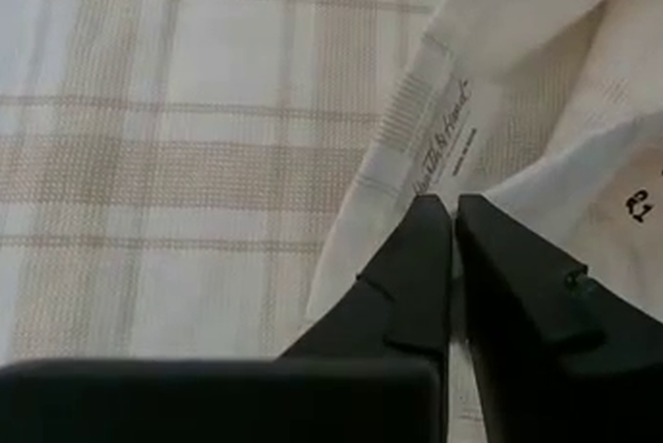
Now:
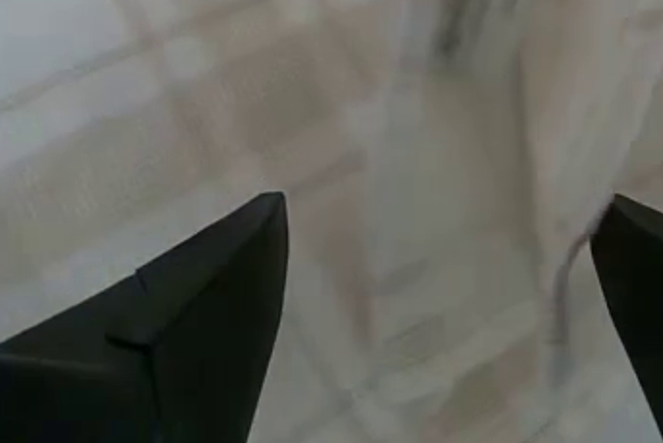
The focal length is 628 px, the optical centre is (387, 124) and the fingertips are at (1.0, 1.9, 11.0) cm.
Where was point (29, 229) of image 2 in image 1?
[157, 182]
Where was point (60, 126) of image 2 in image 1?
[208, 135]
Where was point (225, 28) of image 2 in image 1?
[331, 127]
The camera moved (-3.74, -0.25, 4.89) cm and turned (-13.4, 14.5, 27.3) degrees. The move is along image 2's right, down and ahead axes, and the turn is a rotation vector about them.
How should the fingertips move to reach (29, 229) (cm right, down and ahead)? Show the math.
Match in image 1: (157, 182)
Lens distortion: small
Corrected for the turn = (157, 182) rotated by (13.4, -14.5, -27.3) degrees = (-9, 189)
Shift in y = 189 − 229 = -40 px
Pixels from centre = 189 − 124 = 65 px
Depth = (focal length × move down − pixels from centre × move ahead) / shift = (628 × (-0.25) − 65 × 4.89) / (-40) = (-157 − 317.85) / (-40) = -474.85 / (-40) = 11.9 cm
Right of the camera = (x − centre x) × depth / focal length = (29 − 387) × 11.9 / 628 = -6.8 cm
Down from the camera = (y − centre y) × depth / focal length = (229 − 124) × 11.9 / 628 = 2.0 cm
From the fingertips = (right, down, depth) − fingertips = (-6.8, 2.0, 11.9) − (1.0, 1.9, 11.0) = (-7.8, 0.1, 0.9) cm
Between the fingers? no
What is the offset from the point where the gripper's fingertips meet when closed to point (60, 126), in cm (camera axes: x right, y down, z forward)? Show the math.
Match in image 1: (208, 135)
Lens distortion: small
Corrected for the turn = (208, 135) rotated by (13.4, -14.5, -27.3) degrees = (15, 117)
Shift in x = 15 − 60 = -45 px
Pixels from centre = 15 − 387 = -372 px
Depth = (focal length × move right − pixels from centre × move ahead) / shift = (628 × (-3.74) − (-372) × 4.89) / (-45) = (-2348.72 − (-1819.08)) / (-45) = -529.64 / (-45) = 11.8 cm
Right of the camera = (x − centre x) × depth / focal length = (60 − 387) × 11.8 / 628 = -6.1 cm
Down from the camera = (y − centre y) × depth / focal length = (126 − 124) × 11.8 / 628 = 0.0 cm
From the fingertips = (right, down, depth) − fingertips = (-6.1, 0.0, 11.8) − (1.0, 1.9, 11.0) = (-7.1, -1.9, 0.8) cm
Between the fingers? no
